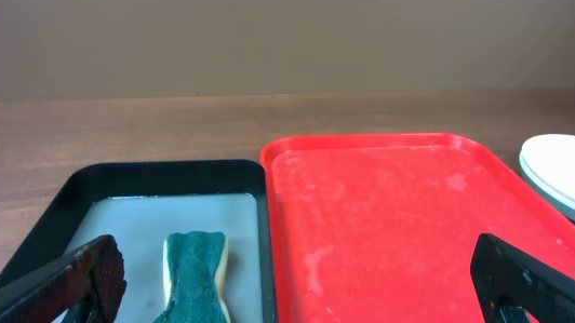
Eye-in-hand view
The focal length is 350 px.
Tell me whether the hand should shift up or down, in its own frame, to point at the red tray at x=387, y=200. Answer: Down
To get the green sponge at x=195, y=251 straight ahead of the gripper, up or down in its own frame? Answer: Down
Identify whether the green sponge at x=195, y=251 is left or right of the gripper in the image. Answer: Left
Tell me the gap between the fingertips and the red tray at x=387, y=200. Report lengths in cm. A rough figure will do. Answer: 31 cm
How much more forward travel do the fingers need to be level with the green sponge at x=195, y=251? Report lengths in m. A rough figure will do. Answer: 0.13 m
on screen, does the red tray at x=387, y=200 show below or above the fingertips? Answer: Above
